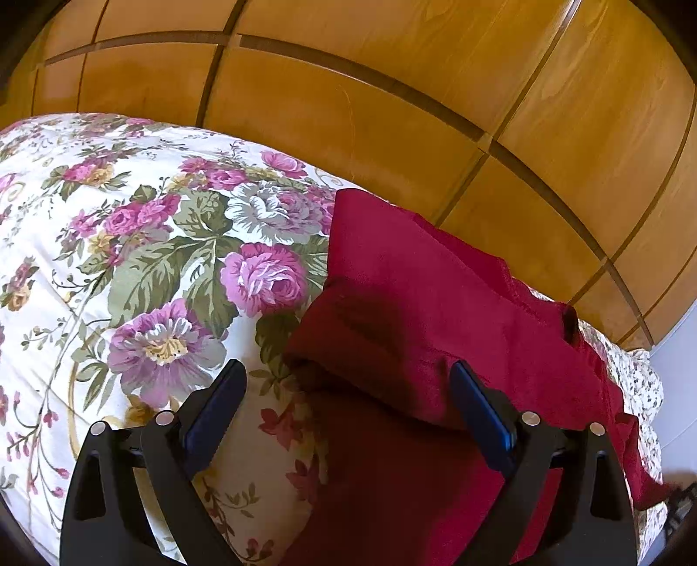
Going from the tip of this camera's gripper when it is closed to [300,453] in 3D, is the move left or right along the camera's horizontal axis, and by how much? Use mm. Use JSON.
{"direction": "left", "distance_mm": 20}

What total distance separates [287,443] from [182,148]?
28.0 centimetres

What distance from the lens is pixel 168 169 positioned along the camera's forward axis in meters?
0.17

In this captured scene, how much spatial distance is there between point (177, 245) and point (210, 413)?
0.11 m

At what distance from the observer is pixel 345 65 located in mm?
245

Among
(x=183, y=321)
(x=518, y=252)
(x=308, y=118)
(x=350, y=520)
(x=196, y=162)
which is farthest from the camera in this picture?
(x=518, y=252)

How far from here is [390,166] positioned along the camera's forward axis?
13.05 inches

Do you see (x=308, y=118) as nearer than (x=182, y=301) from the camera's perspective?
No

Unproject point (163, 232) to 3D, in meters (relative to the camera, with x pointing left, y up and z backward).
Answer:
(0.115, 0.036, -0.135)

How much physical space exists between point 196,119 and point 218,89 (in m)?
0.06

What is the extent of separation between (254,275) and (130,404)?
96 millimetres

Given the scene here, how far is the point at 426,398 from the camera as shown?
10.9cm

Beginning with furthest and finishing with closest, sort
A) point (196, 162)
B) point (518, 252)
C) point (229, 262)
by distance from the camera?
point (518, 252) > point (196, 162) > point (229, 262)

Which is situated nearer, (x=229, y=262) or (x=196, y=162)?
(x=229, y=262)

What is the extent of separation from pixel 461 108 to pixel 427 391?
1.092 ft

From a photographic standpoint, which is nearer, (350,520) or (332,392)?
(350,520)

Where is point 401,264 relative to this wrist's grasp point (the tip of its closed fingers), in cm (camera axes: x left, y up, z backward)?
(-3.1, 5.0, -2.1)

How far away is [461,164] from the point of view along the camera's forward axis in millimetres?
312

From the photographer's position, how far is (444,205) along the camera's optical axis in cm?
35.5

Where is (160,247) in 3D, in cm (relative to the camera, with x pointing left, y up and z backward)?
(11.1, 2.5, -12.9)

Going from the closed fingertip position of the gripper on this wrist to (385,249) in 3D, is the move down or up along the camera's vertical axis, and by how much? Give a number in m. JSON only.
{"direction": "up", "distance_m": 0.059}

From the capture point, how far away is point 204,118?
298 mm

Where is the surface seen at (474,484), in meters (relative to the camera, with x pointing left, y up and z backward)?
(-0.062, -0.095, -0.095)

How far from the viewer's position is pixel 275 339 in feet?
0.42

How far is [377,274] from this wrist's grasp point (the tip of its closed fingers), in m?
0.05

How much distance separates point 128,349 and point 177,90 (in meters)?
0.40

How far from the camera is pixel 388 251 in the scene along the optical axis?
15.4 centimetres
